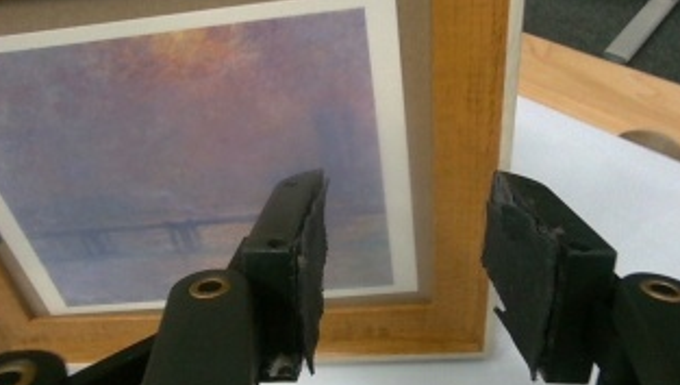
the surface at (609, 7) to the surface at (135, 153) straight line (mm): 1615
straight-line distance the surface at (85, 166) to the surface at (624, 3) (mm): 1663
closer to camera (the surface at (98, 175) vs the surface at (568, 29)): surface at (98, 175)
